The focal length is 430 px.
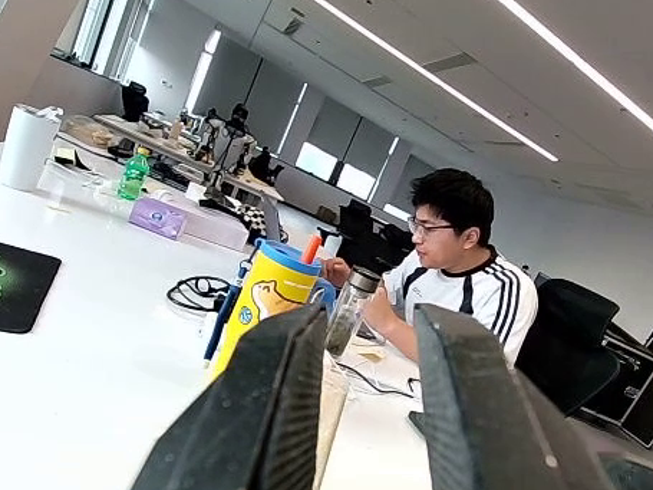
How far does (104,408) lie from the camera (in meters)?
0.45

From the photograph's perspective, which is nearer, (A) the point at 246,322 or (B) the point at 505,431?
(B) the point at 505,431

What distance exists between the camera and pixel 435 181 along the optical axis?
1108 millimetres

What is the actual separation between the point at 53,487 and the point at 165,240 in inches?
31.25

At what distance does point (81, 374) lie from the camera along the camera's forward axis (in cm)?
48.3

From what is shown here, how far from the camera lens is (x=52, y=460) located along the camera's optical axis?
0.36m

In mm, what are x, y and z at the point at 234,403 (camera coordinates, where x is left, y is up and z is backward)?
(13, -23, -62)

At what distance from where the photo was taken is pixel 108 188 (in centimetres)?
128.0

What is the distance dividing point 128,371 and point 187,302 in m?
0.26

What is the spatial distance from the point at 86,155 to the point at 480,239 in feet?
4.33

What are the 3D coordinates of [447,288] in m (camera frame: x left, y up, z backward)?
(-0.328, -0.117, -1.147)

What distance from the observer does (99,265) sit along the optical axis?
2.584 feet

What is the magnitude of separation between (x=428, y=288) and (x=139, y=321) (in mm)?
784

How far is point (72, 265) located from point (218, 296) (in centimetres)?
24.2

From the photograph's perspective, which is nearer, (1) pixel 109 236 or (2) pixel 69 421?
(2) pixel 69 421

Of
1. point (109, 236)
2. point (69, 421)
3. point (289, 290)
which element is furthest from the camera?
point (109, 236)

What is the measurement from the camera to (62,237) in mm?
835

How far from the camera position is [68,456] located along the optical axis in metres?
0.37

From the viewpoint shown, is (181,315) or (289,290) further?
(181,315)

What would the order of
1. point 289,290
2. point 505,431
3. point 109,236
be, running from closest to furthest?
point 505,431 → point 289,290 → point 109,236

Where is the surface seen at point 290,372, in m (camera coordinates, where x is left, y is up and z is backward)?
(0.006, -0.020, -0.068)

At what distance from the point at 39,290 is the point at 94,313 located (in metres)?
0.07

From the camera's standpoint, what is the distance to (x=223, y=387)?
6.6 centimetres
